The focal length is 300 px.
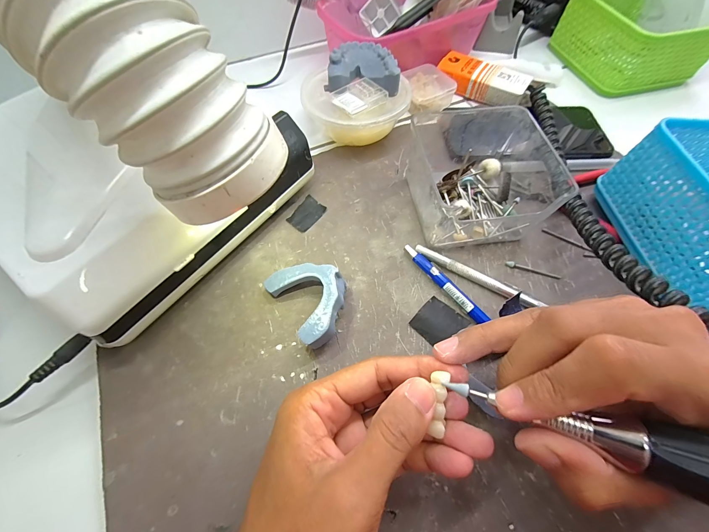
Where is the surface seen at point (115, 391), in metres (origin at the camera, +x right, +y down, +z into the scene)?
(-0.151, 0.079, 0.191)

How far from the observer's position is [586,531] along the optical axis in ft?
0.539

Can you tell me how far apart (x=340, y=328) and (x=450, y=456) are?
106 mm

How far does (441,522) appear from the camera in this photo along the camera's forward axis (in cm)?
16.7

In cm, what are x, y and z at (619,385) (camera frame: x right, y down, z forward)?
(8.7, 3.9, 10.0)

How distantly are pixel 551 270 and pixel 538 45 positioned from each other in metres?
0.356

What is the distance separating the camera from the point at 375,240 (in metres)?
0.254

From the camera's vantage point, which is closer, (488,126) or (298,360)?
(298,360)

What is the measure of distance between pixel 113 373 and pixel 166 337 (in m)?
0.035

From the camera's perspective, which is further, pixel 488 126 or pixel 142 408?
pixel 488 126

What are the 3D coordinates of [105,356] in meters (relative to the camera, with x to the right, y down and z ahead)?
(-0.164, 0.059, 0.199)

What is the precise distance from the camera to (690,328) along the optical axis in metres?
0.120

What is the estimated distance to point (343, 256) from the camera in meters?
0.246

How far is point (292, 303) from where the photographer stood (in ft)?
0.742

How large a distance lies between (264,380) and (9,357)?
188mm

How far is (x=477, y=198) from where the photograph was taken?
0.259m

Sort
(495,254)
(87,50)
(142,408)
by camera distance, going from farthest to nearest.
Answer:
(495,254) → (142,408) → (87,50)

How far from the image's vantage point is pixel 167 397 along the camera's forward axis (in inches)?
7.64

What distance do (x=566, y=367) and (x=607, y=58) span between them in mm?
407

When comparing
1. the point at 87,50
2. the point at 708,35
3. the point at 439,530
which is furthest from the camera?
the point at 708,35

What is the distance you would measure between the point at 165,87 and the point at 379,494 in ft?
0.522

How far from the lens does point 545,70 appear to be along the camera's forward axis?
0.353 metres

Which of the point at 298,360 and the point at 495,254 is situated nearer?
the point at 298,360
